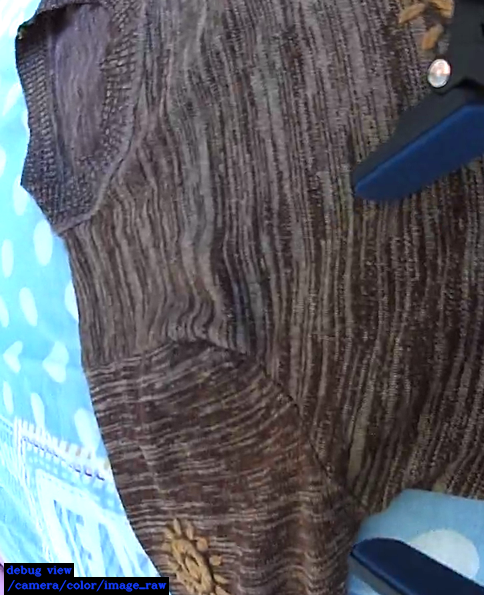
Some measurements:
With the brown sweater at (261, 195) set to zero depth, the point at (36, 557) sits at twenty-six centimetres.
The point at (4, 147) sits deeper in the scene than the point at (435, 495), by seventeen centimetres.
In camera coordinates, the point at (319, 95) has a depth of twelve centimetres.
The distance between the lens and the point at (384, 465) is eleven centimetres.
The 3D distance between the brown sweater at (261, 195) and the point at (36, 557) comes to fifty-two centimetres.
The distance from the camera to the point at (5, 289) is thirty-one centimetres.
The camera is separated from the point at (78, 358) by twenty-four centimetres.
